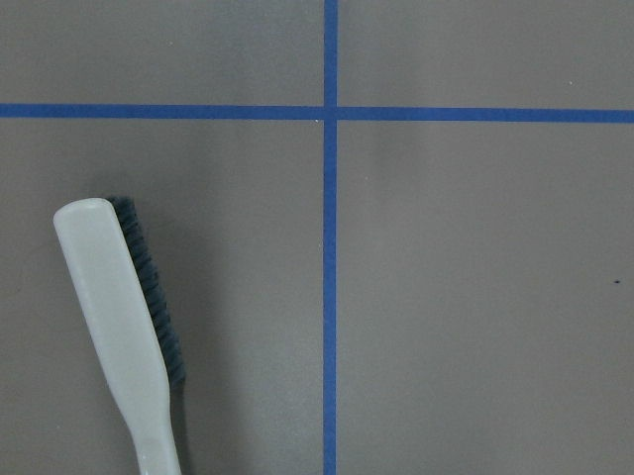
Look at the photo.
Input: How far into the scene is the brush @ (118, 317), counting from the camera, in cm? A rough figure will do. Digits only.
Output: 29
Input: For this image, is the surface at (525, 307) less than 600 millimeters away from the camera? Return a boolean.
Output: true
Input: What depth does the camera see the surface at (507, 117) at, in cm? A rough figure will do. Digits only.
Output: 35
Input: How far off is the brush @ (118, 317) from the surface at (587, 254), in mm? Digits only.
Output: 351
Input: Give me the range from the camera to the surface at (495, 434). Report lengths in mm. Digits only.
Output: 366
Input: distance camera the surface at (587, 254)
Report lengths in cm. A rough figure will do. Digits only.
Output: 36
